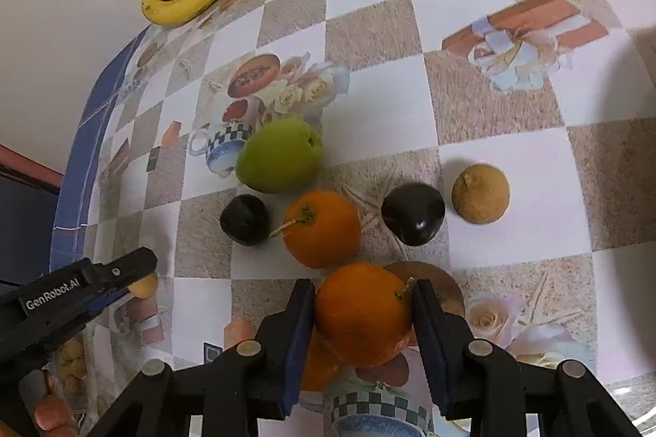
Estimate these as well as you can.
[request] Compare the dark fruit at (412, 208) and the green apple-like fruit at (281, 159). Which is longer in real life?
[reply] The green apple-like fruit.
[request] If the dark fruit at (412, 208) were picked up and set down at the green apple-like fruit at (281, 159), which way would it have moved across the image: left or right?
[reply] Left.
[request] To get the dark fruit at (412, 208) to the orange at (362, 303), which way does it have to go in the frame: down or up?
[reply] Down.
[request] Judging by the image, which way, down or up, should the orange at (362, 303) go to reach the green apple-like fruit at (281, 159)?
[reply] Up.
